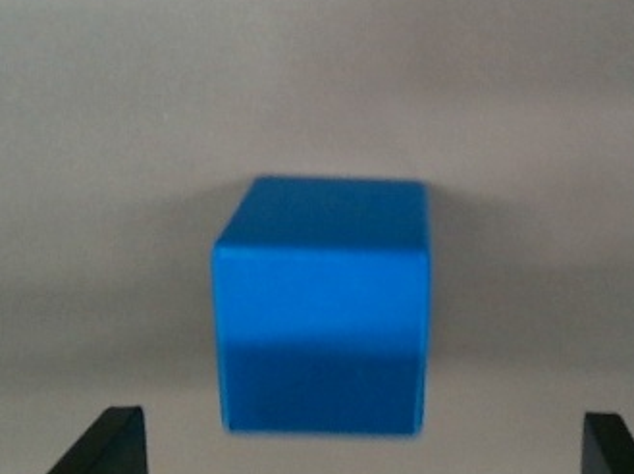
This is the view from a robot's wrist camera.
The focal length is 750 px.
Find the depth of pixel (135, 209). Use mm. The estimated depth of pixel (135, 209) from the camera is 219 mm.
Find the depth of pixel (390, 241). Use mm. The estimated depth of pixel (390, 241) from the camera is 171 mm.
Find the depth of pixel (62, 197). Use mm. The estimated depth of pixel (62, 197) from the camera is 220 mm.
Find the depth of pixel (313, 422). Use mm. The estimated depth of pixel (313, 422) from the camera is 183 mm.
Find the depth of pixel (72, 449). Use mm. The estimated depth of pixel (72, 449) from the camera is 141 mm.
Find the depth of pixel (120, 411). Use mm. The estimated depth of pixel (120, 411) from the camera is 154 mm.
